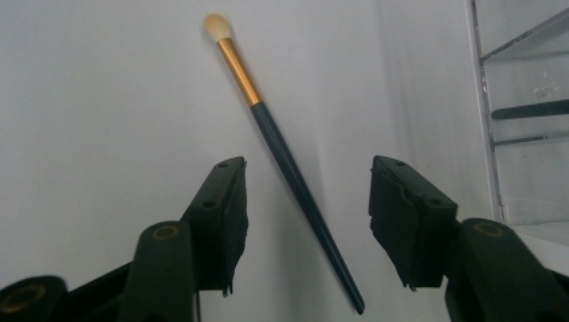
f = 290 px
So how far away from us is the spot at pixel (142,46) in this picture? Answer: ~14.5 centimeters
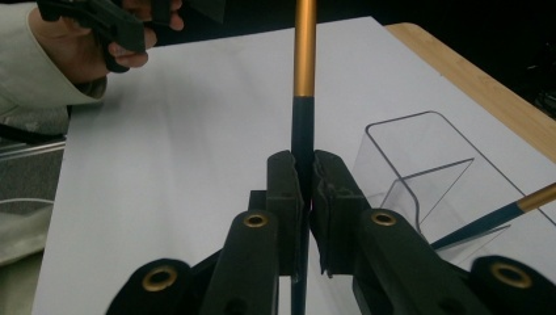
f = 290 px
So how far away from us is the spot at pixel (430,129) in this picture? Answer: ~21.2 centimeters
